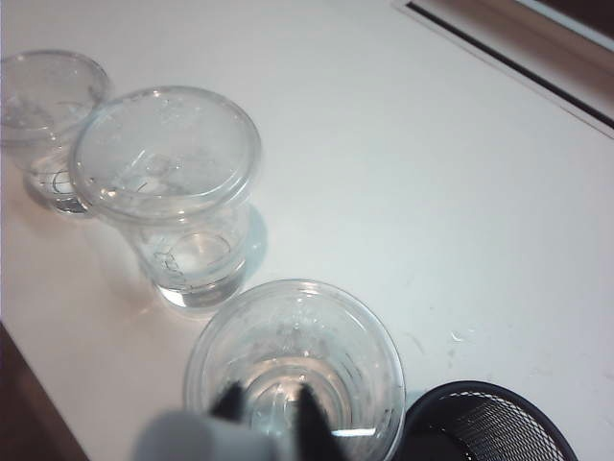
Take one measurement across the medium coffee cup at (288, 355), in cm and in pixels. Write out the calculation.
Actual span ≈ 9.3 cm
Endpoints: (204, 329), (404, 392)
Apparent span = √((404 − 204)² + (392 − 329)²) = 210 px
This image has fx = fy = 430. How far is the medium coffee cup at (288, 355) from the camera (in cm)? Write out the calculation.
Distance from the camera = focal length × actual span ÷ apparent span = 430 × 9.3 ÷ 210 = 19.0 cm
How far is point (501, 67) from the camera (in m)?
0.53
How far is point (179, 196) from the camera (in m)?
0.21
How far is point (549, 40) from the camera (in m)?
0.57
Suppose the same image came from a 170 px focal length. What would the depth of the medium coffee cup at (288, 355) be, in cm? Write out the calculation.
Distance from the camera = focal length × actual span ÷ apparent span = 170 × 9.3 ÷ 210 = 7.5 cm
